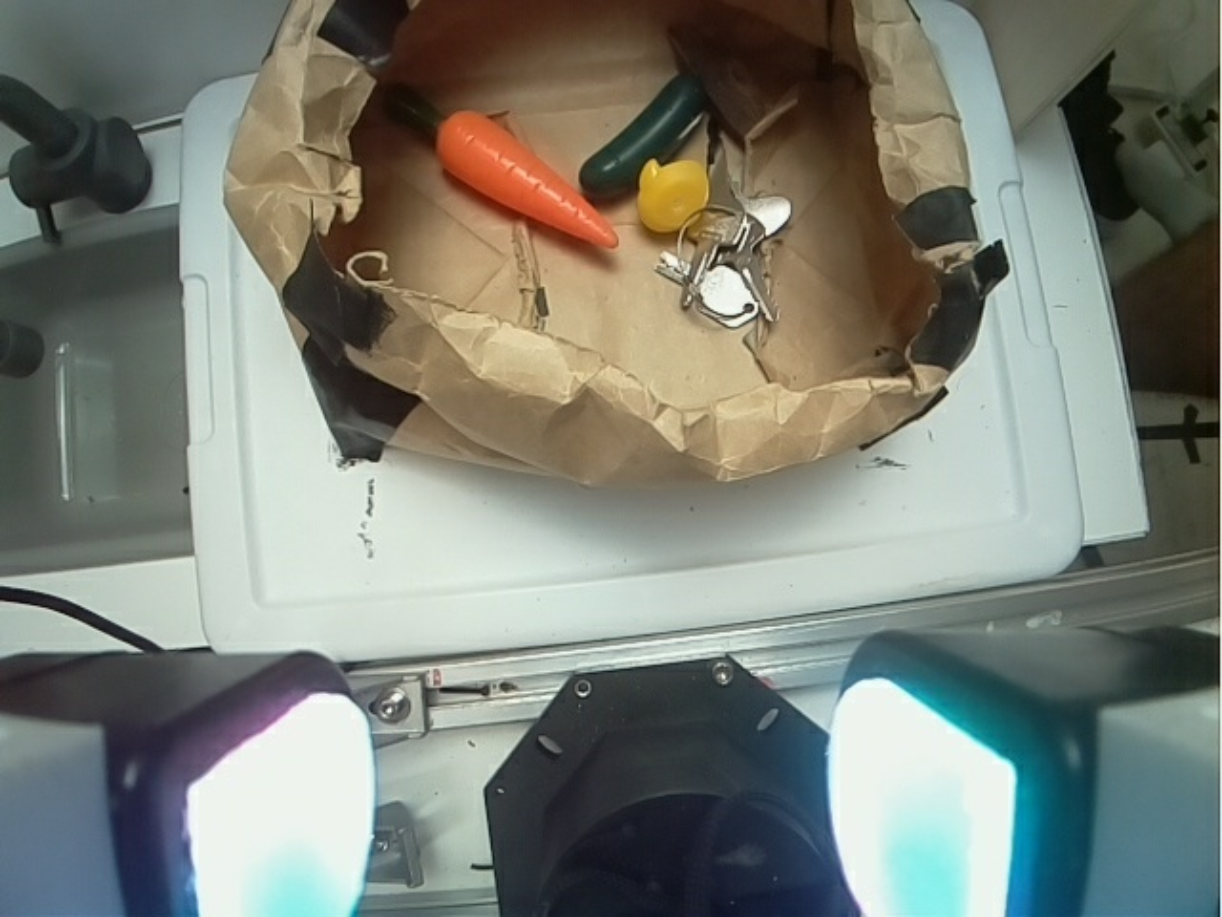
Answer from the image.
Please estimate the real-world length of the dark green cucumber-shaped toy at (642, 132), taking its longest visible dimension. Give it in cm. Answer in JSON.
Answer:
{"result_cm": 7.6}
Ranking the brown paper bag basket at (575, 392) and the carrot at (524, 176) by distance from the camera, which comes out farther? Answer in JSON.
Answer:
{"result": "carrot"}
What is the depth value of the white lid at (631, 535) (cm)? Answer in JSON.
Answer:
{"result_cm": 29.7}
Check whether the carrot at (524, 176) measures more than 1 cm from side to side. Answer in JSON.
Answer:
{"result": true}
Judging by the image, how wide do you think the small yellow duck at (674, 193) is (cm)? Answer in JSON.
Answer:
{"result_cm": 3.2}
